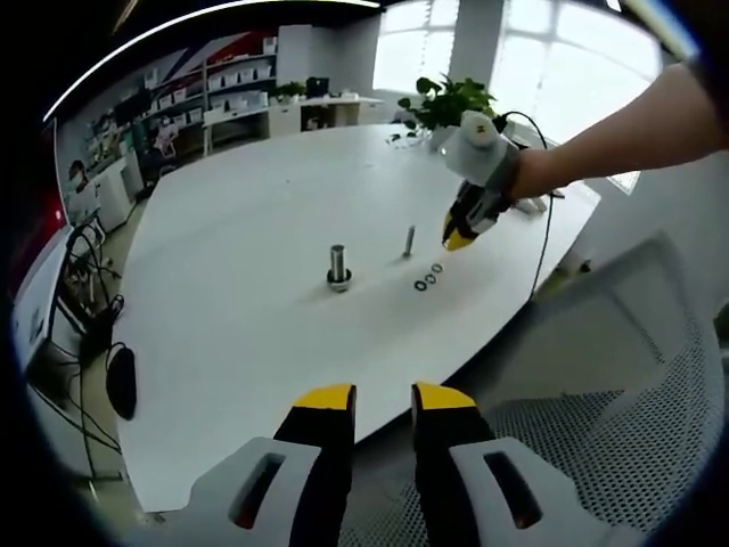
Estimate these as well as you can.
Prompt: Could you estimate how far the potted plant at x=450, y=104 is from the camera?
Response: about 73.6 centimetres

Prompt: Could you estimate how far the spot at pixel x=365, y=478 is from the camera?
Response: about 18.7 centimetres

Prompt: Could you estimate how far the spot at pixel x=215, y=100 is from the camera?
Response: about 301.9 centimetres

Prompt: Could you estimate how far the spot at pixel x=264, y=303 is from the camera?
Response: about 31.5 centimetres

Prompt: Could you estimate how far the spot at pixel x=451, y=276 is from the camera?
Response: about 38.5 centimetres

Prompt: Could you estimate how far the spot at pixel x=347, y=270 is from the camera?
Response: about 34.8 centimetres

